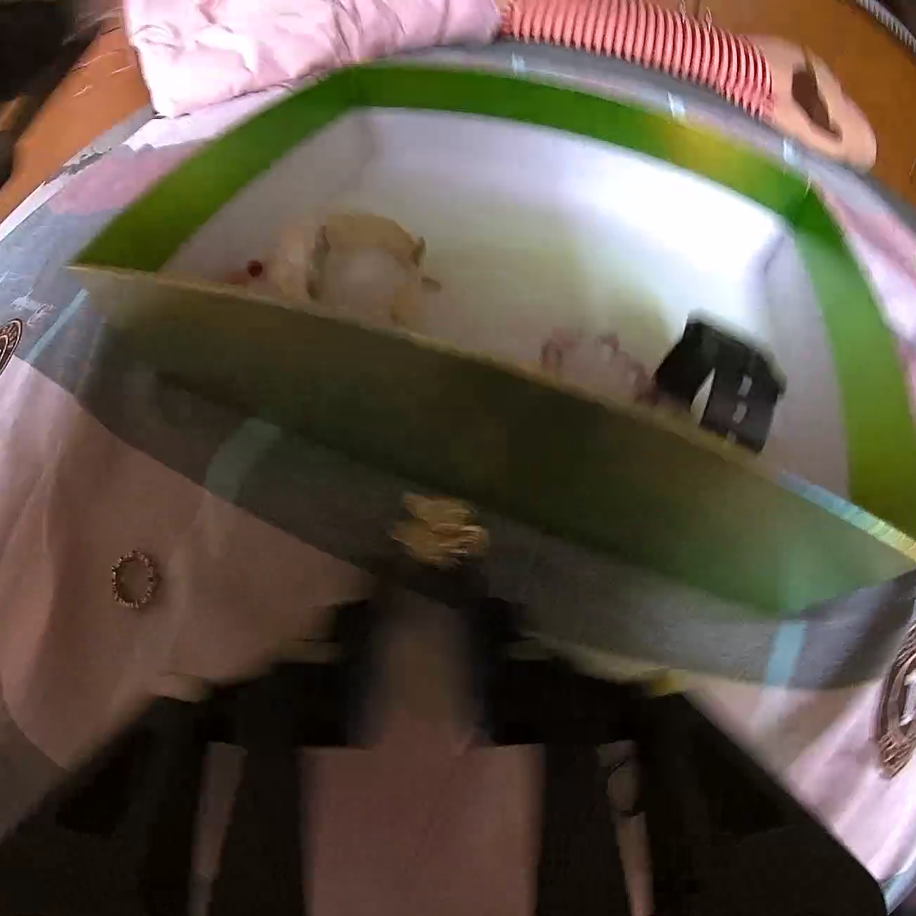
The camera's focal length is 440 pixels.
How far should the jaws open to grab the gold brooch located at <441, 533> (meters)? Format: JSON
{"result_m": 0.028}
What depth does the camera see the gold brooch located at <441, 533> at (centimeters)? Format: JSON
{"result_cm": 13.1}
